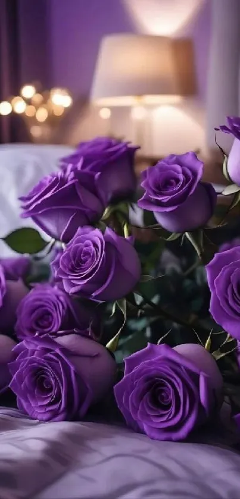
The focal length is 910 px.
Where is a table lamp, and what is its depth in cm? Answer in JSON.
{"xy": [142, 73], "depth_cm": 239.2}
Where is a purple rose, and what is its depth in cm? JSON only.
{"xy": [168, 391], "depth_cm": 69.4}
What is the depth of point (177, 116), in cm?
276.1
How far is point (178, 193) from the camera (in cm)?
73.2
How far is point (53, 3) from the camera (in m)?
3.019
